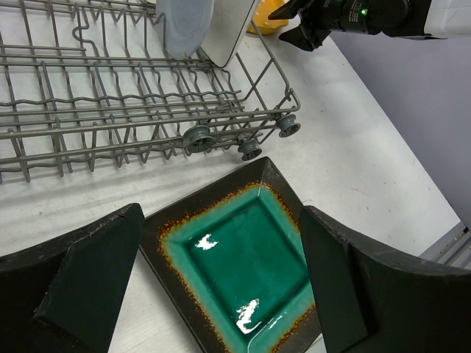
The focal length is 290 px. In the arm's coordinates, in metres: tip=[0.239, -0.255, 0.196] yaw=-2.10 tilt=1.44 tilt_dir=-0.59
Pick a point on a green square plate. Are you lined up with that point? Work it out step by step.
Green square plate: pixel (223, 250)
Where the gripper would land, going straight down: (149, 280)
Error right in the picture ≈ 0.076 m
Error up in the picture ≈ 0.037 m
Picture right, in the arm's axes = (cos(yaw), sin(yaw)) = (cos(-2.10), sin(-2.10)) = (-0.505, -0.863)
Picture up, in the arm's axes = (-sin(yaw), cos(yaw)) = (0.863, -0.505)
Move = error right × picture right + error up × picture up = 0.076 × (-0.505, -0.863) + 0.037 × (0.863, -0.505) = (-0.006, -0.084) m
Target = tip + move = (0.239, -0.255) + (-0.006, -0.084) = (0.233, -0.339) m
Length of the move = √((-0.006)² + (-0.084)²) = 0.084 m
Lined up (within 0.02 m)? 0.084 ≥ 0.02, so no
